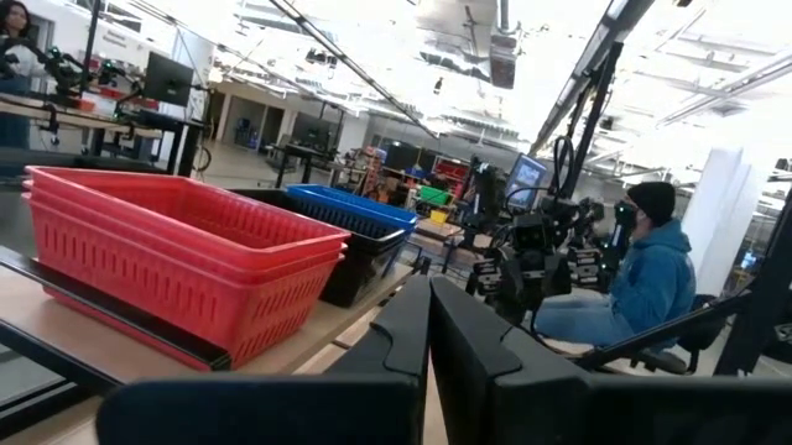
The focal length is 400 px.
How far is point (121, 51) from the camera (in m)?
3.173
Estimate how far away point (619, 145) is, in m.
3.977
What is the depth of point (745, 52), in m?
3.090
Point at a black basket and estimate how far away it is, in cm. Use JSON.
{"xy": [375, 242], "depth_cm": 32.0}
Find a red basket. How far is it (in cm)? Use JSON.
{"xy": [240, 230], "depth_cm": 30.2}
